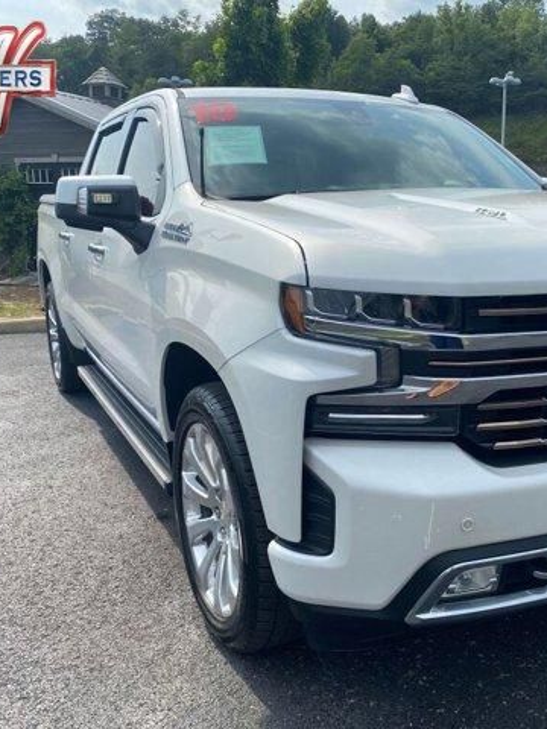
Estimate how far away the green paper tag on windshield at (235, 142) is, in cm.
342.8
